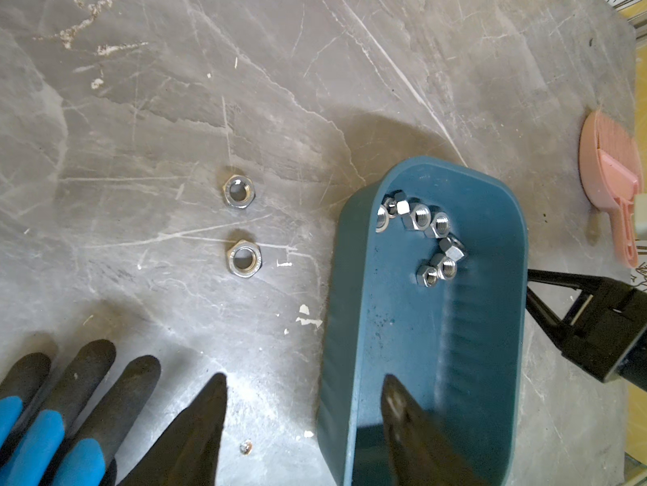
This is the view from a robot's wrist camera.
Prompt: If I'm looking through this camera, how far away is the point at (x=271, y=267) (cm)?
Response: 20.8

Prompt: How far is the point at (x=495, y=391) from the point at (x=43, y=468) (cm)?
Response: 30.9

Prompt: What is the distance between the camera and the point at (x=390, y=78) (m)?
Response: 0.260

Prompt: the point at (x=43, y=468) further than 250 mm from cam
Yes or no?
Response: no

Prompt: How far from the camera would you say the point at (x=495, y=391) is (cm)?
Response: 25.0

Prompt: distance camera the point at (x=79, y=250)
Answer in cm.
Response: 15.1

